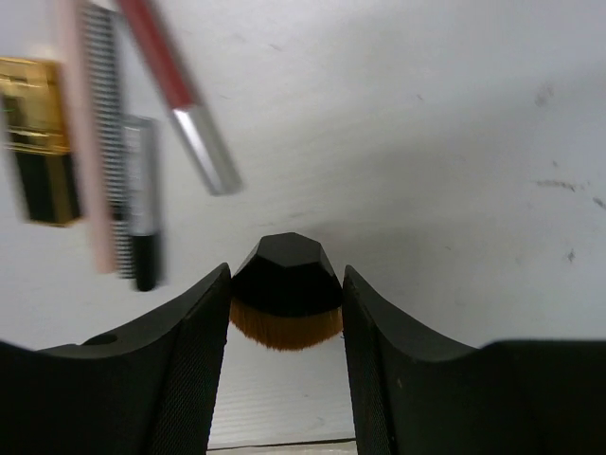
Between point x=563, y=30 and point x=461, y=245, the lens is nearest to point x=563, y=30.
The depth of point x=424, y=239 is 17.5 centimetres.
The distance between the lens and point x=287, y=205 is 17.8 centimetres.
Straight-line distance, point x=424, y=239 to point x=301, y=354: 9.7 centimetres.
